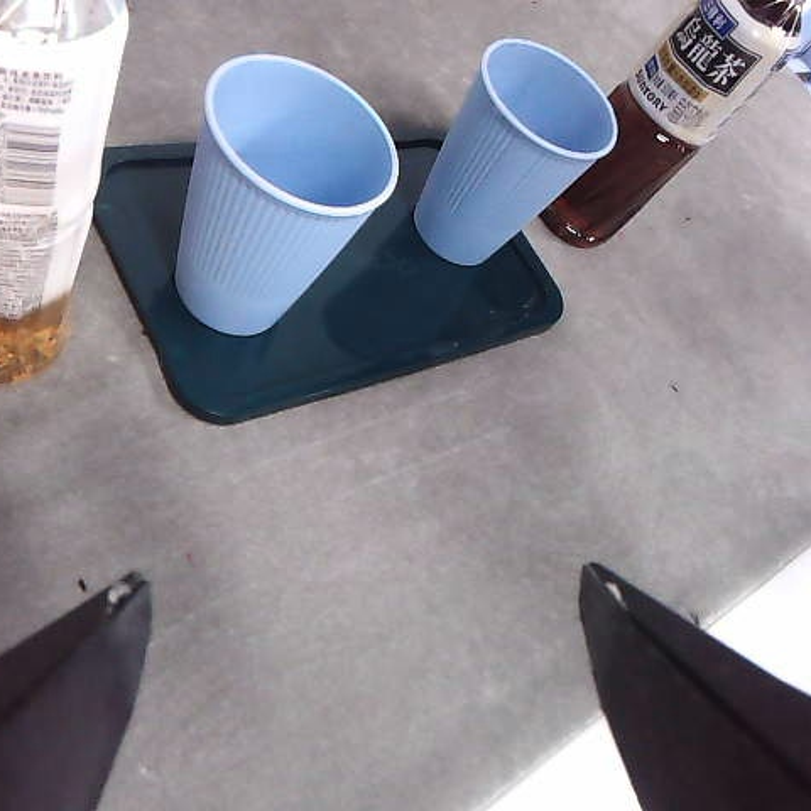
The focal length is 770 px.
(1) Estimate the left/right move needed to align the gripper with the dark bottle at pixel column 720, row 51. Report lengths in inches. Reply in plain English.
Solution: Should be 7.5 inches to the right.
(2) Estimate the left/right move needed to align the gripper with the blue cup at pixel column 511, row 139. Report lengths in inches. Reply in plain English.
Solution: Should be 2.8 inches to the right.
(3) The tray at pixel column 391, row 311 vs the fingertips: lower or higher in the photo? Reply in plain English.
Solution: In the photo, the tray at pixel column 391, row 311 appears higher than the fingertips.
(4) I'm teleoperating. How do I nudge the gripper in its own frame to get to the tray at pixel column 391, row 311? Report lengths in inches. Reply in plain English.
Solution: Go 0.5 inches to the right, 1.2 inches down and 12.7 inches forward.
